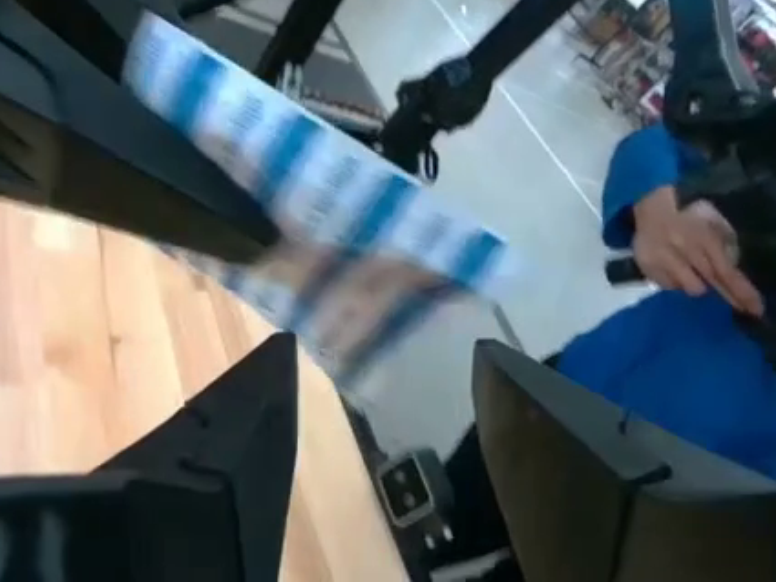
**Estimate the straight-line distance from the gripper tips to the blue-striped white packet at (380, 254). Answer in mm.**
22 millimetres

